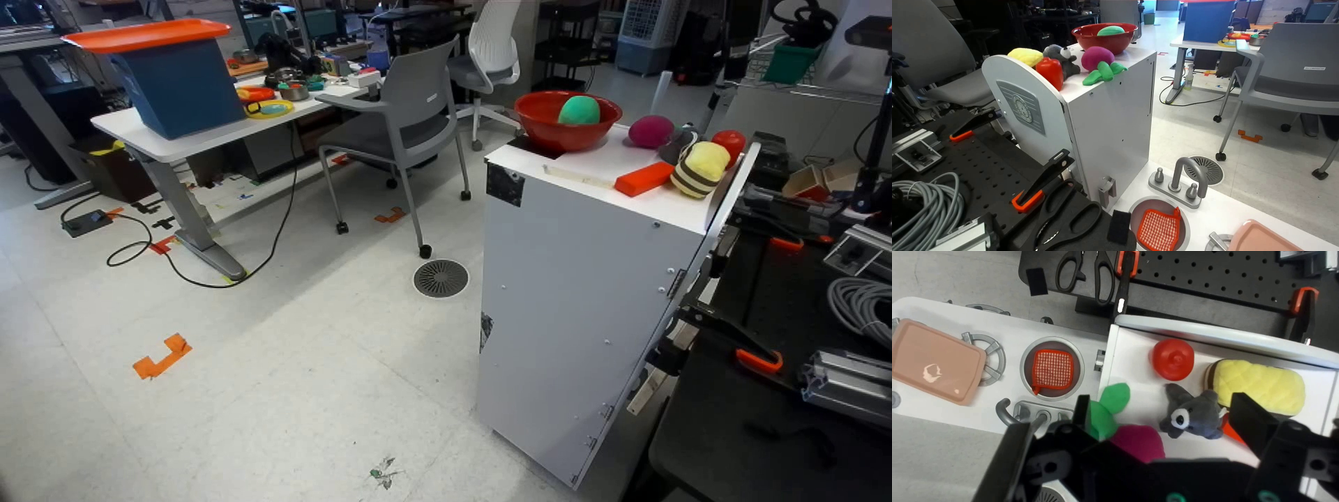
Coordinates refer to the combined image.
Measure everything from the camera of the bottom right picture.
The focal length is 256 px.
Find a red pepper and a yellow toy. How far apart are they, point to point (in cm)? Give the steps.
Red pepper: pixel (1173, 359), depth ≈ 22.7 cm
Yellow toy: pixel (1259, 386), depth ≈ 22.7 cm
Offset across the image ≈ 7.9 cm
Depth offset = 22.7 - 22.7 = 0.0 cm
Distance = √(offset across the image² + depth offset²) = √(7.9² + 0.0²) = 7.9 cm
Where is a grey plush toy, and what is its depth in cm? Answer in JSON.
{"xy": [1193, 416], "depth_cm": 22.8}
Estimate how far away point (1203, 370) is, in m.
0.276
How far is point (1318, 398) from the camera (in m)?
0.278
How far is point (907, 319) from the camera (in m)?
0.619
